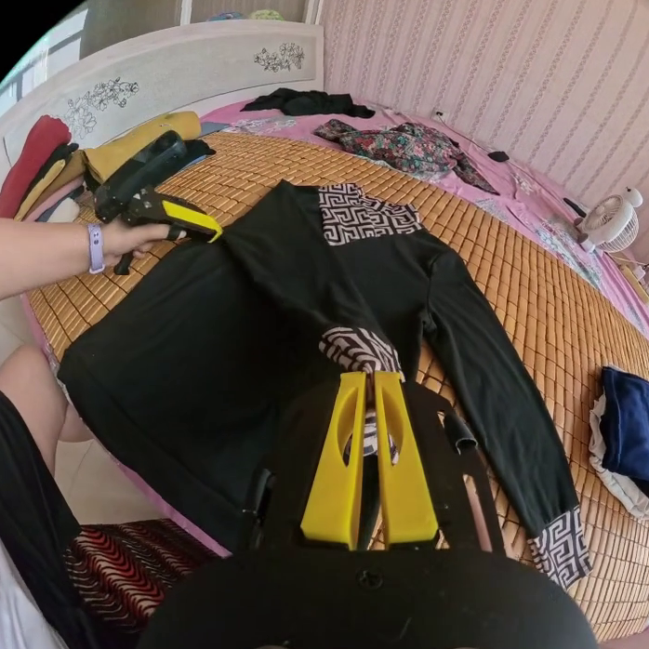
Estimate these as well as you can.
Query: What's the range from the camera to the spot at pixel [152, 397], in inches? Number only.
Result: 10.6
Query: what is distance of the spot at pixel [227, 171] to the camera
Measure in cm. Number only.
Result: 60.2
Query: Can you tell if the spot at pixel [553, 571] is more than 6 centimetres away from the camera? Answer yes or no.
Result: yes
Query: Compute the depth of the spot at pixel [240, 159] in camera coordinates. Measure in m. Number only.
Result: 0.653
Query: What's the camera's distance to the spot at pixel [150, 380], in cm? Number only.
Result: 28.1
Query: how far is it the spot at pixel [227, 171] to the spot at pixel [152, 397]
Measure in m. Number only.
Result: 0.575
